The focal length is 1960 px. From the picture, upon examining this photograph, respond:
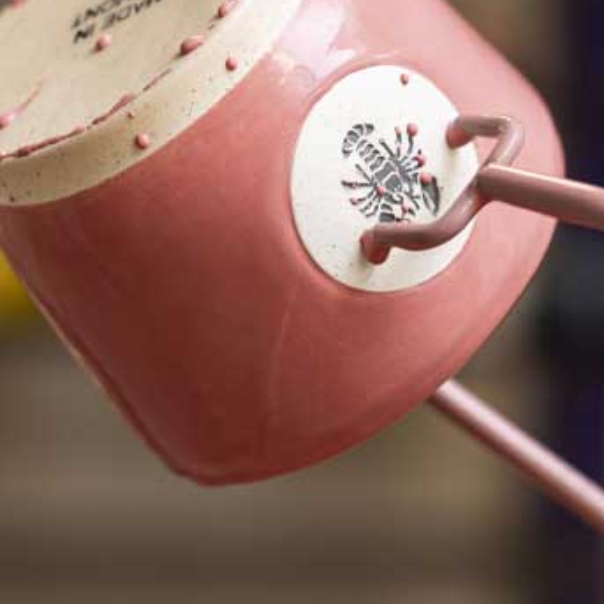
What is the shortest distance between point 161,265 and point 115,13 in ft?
0.23

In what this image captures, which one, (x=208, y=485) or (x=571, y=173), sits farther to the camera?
(x=571, y=173)

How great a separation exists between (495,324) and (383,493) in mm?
2370

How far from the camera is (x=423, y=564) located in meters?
2.69

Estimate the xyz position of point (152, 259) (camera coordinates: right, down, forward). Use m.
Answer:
(-0.04, -0.01, 0.47)

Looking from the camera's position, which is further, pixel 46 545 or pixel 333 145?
pixel 46 545

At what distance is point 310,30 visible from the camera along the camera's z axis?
18.3 inches

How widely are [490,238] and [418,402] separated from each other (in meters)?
0.05

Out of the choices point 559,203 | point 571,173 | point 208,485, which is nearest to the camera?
point 559,203

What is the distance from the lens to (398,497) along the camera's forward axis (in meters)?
2.86

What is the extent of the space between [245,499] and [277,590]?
0.15m

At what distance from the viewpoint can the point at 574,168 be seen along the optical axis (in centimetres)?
263

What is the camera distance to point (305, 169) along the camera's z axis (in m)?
0.46

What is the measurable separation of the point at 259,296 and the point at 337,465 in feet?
7.78

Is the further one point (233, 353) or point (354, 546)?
point (354, 546)

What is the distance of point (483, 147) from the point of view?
49 cm

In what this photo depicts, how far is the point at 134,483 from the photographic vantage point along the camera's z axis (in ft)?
9.08

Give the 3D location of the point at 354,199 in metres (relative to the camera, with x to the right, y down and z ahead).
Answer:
(0.01, -0.02, 0.47)

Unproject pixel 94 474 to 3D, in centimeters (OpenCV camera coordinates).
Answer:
(-29, 24, 274)

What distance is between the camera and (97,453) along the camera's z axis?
2.74 m

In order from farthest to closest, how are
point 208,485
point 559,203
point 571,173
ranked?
point 571,173 → point 208,485 → point 559,203

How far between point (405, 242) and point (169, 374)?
0.23 feet

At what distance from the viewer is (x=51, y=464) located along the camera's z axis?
2.73 m
